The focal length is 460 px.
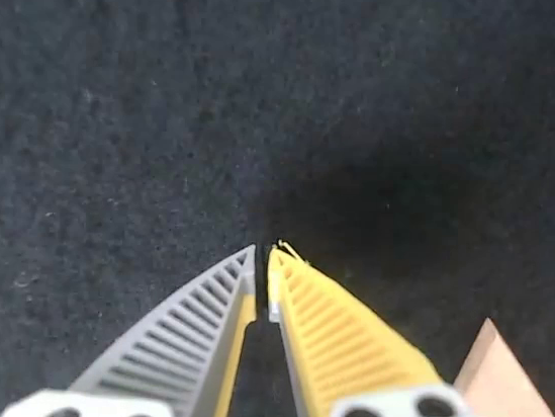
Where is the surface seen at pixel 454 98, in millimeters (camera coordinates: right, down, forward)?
(40, -25, 102)

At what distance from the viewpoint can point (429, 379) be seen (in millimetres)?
80

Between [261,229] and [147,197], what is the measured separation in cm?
3.0

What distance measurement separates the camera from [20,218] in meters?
0.12

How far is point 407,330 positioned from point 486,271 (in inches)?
1.13

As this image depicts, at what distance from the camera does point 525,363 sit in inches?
5.56

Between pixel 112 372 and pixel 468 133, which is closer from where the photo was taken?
pixel 112 372

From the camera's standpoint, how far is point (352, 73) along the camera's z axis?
10.0 centimetres

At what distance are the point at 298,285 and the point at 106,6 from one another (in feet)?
0.24

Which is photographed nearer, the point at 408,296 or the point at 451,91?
the point at 451,91

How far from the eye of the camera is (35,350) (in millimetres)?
144

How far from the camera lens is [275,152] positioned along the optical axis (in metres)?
0.11

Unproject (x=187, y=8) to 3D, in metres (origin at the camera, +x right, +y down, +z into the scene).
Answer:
(-0.019, -0.041, 0.094)

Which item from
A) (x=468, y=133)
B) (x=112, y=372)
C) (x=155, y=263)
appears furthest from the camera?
(x=155, y=263)

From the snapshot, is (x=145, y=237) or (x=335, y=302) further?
(x=145, y=237)

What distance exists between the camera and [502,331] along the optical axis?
0.443 feet

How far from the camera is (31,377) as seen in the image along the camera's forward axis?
0.15 metres

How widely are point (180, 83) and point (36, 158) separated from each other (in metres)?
0.04

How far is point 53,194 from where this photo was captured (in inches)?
4.61

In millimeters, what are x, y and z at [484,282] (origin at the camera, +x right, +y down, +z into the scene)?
(57, 20, 127)

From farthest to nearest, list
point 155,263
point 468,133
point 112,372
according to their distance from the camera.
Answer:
1. point 155,263
2. point 468,133
3. point 112,372

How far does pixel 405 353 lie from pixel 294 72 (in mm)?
62
